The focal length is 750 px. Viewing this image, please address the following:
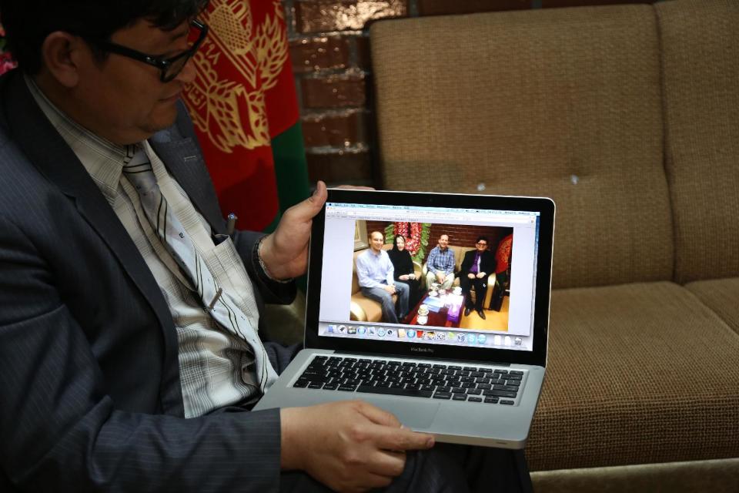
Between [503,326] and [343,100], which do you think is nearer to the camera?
[503,326]

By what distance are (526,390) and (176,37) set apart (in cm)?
59

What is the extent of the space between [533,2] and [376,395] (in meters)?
1.10

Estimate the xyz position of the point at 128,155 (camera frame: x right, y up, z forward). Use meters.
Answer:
(-0.30, 0.11, 0.93)

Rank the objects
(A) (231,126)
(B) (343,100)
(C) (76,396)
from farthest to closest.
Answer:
(B) (343,100) > (A) (231,126) > (C) (76,396)

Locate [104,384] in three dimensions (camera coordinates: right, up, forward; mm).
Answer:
(-295, -154, 839)

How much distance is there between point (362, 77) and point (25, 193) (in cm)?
104

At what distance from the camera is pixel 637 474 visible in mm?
1230

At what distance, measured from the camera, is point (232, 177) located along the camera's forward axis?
4.73 feet

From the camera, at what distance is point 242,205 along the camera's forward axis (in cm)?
147

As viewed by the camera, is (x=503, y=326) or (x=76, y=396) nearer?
(x=76, y=396)

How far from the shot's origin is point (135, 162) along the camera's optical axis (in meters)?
0.97

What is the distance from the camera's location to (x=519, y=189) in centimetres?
158

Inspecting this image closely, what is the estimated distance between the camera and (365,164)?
5.82 ft

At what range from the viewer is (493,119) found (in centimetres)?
156

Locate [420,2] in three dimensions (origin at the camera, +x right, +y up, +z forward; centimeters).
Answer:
(11, 54, 167)

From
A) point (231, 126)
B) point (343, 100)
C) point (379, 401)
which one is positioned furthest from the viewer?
point (343, 100)

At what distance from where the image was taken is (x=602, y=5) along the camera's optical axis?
164cm

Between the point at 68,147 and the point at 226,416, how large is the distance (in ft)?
1.15

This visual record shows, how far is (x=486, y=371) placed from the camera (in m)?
0.98

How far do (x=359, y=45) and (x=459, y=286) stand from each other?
85 centimetres

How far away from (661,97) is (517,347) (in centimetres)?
85

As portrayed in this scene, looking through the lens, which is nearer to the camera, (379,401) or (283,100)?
(379,401)
